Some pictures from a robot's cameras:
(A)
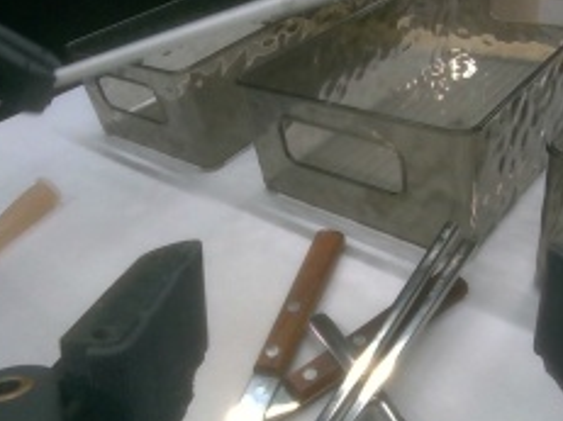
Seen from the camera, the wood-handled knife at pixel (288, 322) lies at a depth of 10 in.
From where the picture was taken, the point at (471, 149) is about 9 in away.
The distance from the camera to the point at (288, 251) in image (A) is 12 in.
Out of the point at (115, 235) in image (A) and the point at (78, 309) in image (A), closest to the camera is the point at (78, 309) in image (A).
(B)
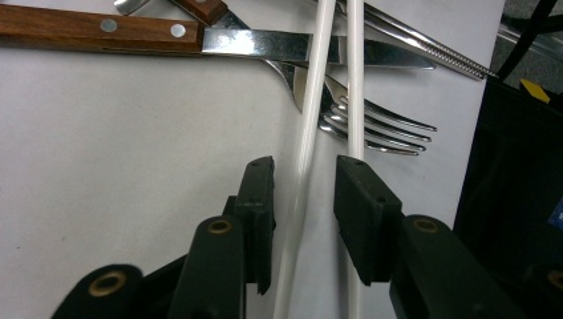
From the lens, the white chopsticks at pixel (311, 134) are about 5 in away.
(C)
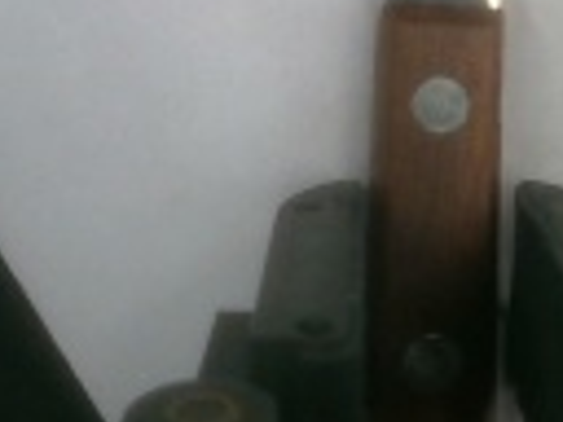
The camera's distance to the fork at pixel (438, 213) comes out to 3 in.
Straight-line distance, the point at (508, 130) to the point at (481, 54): 1 in.
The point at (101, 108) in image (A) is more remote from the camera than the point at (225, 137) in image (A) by 3 in.
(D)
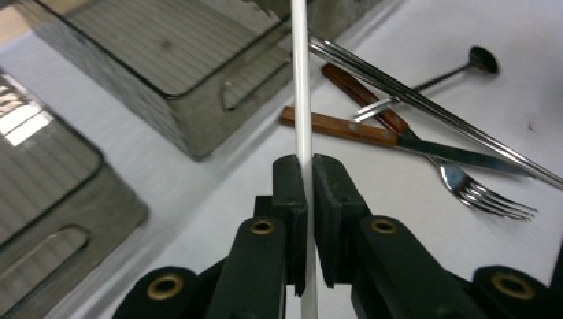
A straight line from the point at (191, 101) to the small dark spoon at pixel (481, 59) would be 11 in long.
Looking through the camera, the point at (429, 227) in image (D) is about 8 in away.
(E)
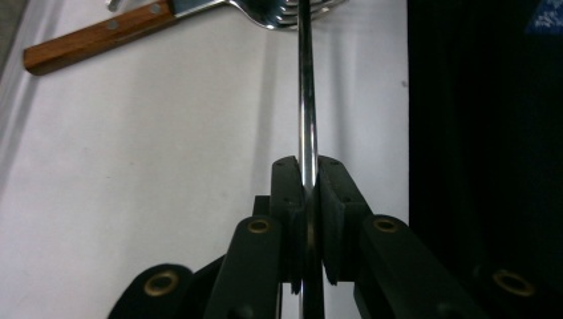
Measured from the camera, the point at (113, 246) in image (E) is 6 in away.
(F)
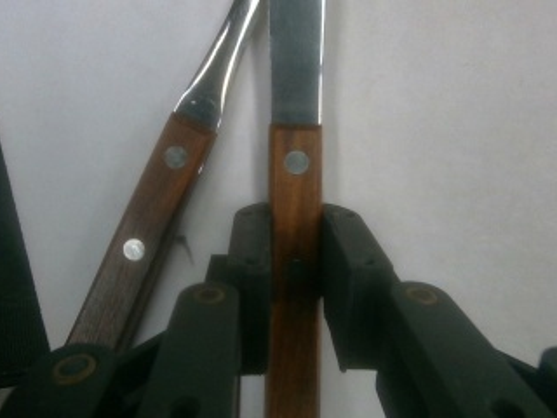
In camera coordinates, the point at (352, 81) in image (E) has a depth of 6 in.
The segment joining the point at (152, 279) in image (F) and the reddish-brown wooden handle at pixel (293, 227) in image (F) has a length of 2 in.
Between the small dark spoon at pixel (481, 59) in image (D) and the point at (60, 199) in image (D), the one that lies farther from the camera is the small dark spoon at pixel (481, 59) in image (D).
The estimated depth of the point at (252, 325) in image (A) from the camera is 10 in.
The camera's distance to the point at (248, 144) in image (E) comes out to 6 in.
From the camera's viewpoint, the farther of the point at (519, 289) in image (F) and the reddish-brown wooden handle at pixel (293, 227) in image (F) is the point at (519, 289) in image (F).
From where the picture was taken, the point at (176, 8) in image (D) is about 13 in away.
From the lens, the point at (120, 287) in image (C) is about 4 in away.
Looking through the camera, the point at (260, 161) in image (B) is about 4 in away.
